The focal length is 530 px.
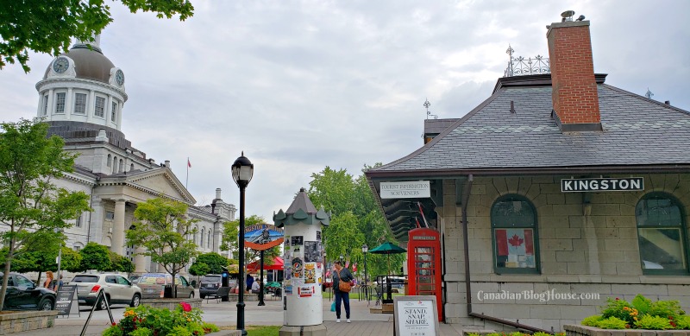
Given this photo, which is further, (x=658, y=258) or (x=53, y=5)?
(x=658, y=258)

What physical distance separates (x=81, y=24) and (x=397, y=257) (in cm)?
5711

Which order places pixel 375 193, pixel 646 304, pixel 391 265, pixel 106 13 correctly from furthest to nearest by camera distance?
pixel 391 265 → pixel 375 193 → pixel 106 13 → pixel 646 304

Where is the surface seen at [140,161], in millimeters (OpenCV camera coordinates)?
(-28033, -826, 72750)

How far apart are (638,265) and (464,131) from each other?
212 inches

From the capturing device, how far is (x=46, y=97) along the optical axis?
70.3 metres

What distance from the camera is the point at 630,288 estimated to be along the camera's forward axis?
12625 mm

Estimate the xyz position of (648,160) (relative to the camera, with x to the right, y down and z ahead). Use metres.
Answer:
(7.00, -0.18, 12.27)

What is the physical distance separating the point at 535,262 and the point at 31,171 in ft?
46.3

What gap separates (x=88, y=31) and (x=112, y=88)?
6892 centimetres

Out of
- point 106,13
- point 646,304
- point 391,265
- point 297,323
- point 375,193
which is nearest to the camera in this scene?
point 646,304

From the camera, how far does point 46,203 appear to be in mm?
15914

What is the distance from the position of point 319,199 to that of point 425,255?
43754mm

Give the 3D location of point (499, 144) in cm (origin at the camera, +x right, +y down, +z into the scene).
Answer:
(407, -61, 1396)

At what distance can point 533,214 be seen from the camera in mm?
13438

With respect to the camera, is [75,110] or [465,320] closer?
[465,320]

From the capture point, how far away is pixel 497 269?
43.2 ft

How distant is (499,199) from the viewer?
13570 mm

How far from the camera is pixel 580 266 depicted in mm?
12875

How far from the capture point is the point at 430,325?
8148 millimetres

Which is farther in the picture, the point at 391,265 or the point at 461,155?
the point at 391,265

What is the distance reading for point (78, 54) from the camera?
72375 mm

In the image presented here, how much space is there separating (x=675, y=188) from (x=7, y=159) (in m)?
17.8
